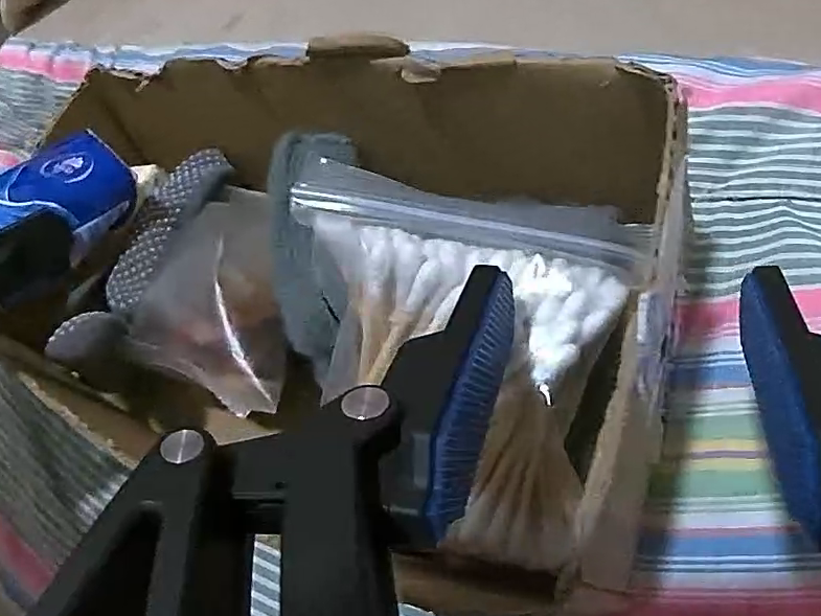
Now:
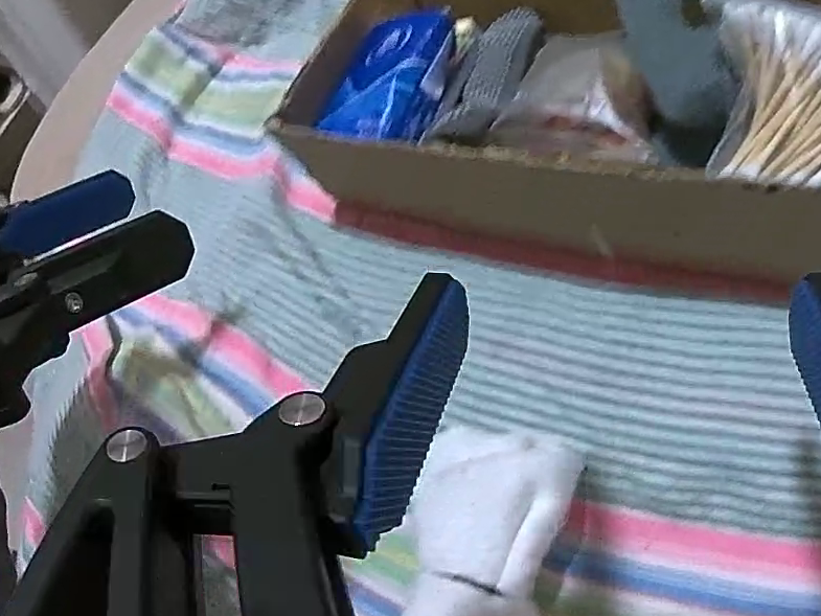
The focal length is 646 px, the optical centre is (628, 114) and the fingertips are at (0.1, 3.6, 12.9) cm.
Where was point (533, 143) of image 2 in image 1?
[160, 362]
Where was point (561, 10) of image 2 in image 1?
[251, 150]
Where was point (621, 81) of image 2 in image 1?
[248, 288]
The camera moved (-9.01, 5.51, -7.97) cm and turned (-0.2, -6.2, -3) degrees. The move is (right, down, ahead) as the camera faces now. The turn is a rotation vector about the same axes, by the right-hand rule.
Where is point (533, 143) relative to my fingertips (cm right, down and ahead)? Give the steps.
In image 1: (160, 362)
Lens distortion: too large to triangulate
Depth by eye ≈ 23.7 cm
Right of the camera = (x − centre x) × depth / focal length = (533 − 628) × 23.7 / 646 = -3.5 cm
Down from the camera = (y − centre y) × depth / focal length = (143 − 114) × 23.7 / 646 = 1.1 cm
From the fingertips = (right, down, depth) − fingertips = (-3.5, 1.1, 23.7) − (0.1, 3.6, 12.9) = (-3.6, -2.5, 10.8) cm
Between the fingers? no
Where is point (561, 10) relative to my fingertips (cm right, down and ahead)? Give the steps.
In image 1: (251, 150)
Lens distortion: too large to triangulate
Depth by eye ≈ 30.5 cm
Right of the camera = (x − centre x) × depth / focal length = (561 − 628) × 30.5 / 646 = -3.2 cm
Down from the camera = (y − centre y) × depth / focal length = (10 − 114) × 30.5 / 646 = -4.9 cm
From the fingertips = (right, down, depth) − fingertips = (-3.2, -4.9, 30.5) − (0.1, 3.6, 12.9) = (-3.3, -8.5, 17.6) cm
Between the fingers? no
